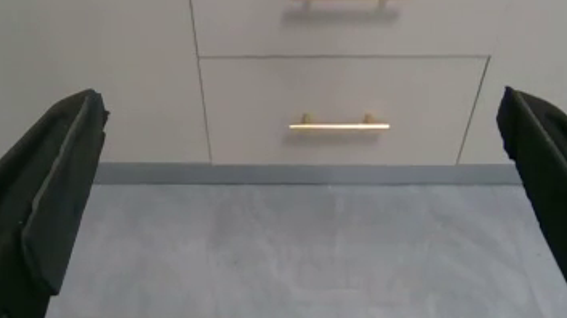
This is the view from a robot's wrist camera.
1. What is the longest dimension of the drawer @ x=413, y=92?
Probably 15.0 inches.
